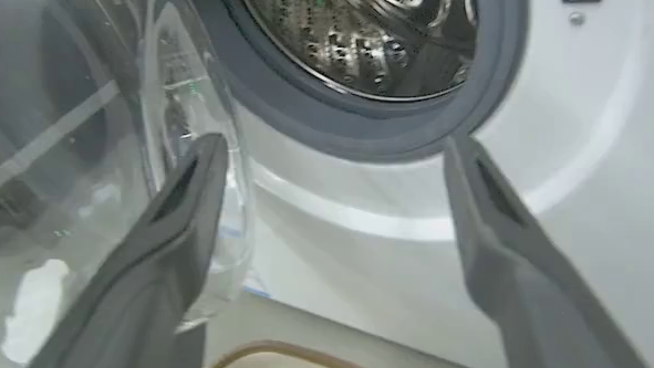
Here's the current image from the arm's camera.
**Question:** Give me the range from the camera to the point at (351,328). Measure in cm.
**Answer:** 75.7

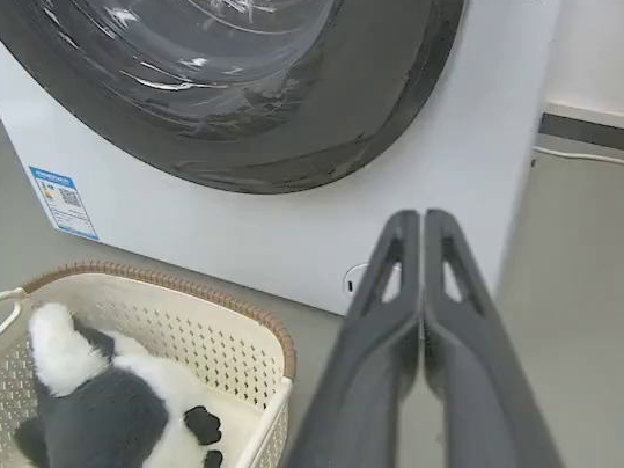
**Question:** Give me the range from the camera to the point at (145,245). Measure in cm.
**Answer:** 77.8

